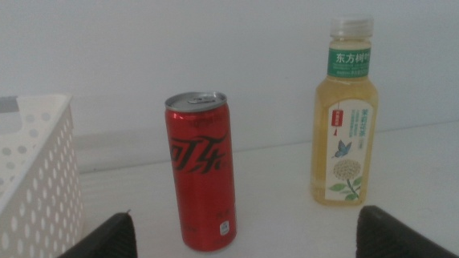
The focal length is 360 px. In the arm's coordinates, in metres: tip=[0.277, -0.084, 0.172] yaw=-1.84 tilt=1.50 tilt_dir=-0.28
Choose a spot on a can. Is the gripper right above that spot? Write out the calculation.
Can: at (201, 169)
Spot straight below the gripper: below the picture
Offset right in the picture ≈ -0.028 m
Offset up in the picture ≈ 0.173 m
Picture right, in the arm's axes = (cos(yaw), sin(yaw)) = (cos(-1.84), sin(-1.84)) = (-0.266, -0.964)
Picture up, in the arm's axes = (-sin(yaw), cos(yaw)) = (0.964, -0.266)
Move = offset right × picture right + offset up × picture up = -0.028 × (-0.266, -0.964) + 0.173 × (0.964, -0.266) = (0.174, -0.019) m
New position = tip + move = (0.277, -0.084) + (0.174, -0.019) = (0.451, -0.103) m
Length of the move = √(0.174² + (-0.019)²) = 0.175 m
Lined up (within 0.02 m)? 0.175 ≥ 0.02, so no
